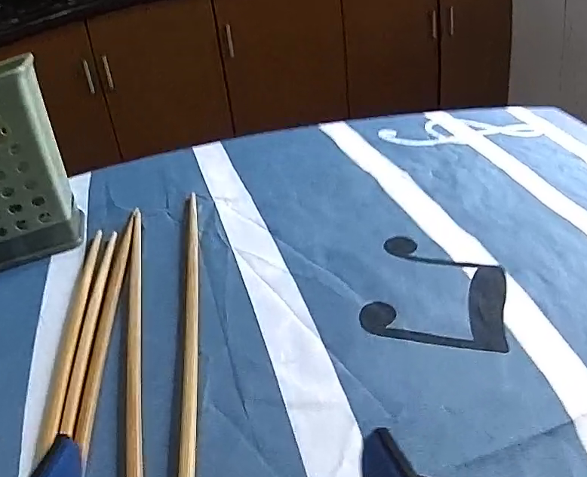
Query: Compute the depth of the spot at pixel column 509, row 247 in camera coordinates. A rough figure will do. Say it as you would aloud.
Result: Two hundred ninety-nine millimetres
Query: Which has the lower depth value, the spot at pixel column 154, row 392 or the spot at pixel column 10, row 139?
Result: The spot at pixel column 154, row 392
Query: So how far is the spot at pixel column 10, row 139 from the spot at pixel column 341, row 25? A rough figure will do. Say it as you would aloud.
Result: One thousand three hundred eighty-four millimetres
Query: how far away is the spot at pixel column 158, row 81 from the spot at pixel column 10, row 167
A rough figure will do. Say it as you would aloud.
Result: One thousand one hundred eighty-seven millimetres
